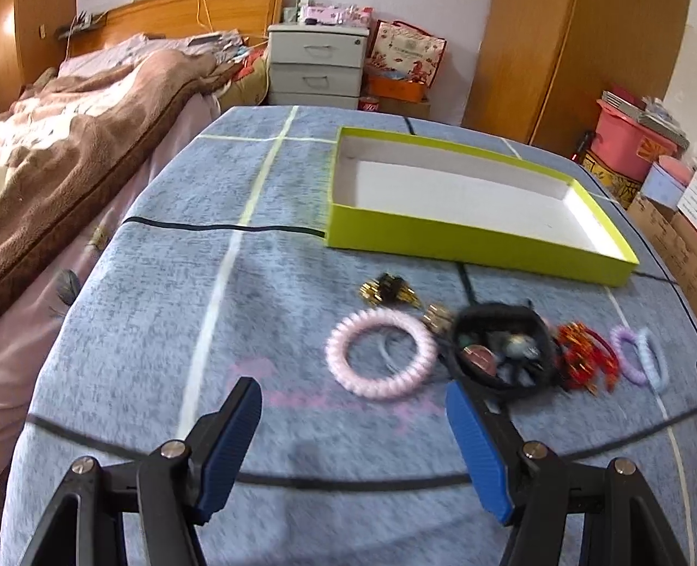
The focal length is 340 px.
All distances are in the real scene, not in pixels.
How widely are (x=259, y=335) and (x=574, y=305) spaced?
224 millimetres

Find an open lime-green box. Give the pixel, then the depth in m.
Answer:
(466, 241), 0.211 m

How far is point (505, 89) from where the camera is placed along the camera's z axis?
1.118 metres

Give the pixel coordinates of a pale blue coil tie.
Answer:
[651,360]

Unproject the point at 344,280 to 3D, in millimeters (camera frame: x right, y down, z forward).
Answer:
(-2, -2, 204)

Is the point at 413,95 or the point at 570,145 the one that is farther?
the point at 413,95

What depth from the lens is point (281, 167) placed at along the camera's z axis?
0.294m

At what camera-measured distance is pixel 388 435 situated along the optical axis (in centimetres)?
14.0

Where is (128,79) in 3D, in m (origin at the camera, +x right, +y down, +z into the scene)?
(-0.688, -0.645, 0.740)

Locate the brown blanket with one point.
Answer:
(47, 164)

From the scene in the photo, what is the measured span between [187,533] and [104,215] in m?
0.530

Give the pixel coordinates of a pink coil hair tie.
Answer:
(381,353)

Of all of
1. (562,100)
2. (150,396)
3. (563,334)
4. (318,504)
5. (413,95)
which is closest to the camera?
(318,504)

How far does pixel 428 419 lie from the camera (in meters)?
0.147

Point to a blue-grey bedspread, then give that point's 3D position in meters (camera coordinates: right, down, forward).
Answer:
(259,311), at (-0.049, 0.016, 0.180)

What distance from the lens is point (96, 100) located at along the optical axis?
725mm

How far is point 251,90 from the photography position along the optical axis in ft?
3.509

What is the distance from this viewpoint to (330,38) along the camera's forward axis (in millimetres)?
1045

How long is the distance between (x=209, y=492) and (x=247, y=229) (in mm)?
189

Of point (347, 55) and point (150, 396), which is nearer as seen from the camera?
point (150, 396)

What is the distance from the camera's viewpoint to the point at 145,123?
1.730 feet

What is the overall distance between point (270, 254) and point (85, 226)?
389mm
